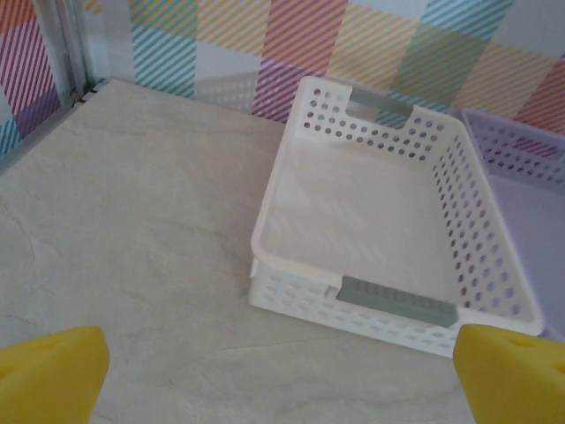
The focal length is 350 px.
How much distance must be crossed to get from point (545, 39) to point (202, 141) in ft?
1.38

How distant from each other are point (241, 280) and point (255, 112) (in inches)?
11.48

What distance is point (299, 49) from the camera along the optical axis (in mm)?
442

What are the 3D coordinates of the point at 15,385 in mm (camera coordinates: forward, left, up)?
(64, 49, -32)

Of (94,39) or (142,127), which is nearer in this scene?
(142,127)

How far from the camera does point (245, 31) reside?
435mm

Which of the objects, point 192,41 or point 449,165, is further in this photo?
point 192,41

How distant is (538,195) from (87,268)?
57.8 cm

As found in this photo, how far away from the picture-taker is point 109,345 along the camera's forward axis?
247mm

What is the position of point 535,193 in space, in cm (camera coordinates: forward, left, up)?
(49.6, -37.3, 2.8)

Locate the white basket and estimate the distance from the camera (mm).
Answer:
(291, 295), 256 mm

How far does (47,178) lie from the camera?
13.41 inches

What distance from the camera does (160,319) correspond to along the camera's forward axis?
0.27 meters

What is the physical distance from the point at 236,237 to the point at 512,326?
230 millimetres

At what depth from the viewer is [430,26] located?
0.40 m

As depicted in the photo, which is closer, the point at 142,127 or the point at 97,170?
the point at 97,170

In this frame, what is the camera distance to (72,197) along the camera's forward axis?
0.33 metres

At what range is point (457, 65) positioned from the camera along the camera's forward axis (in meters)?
0.43
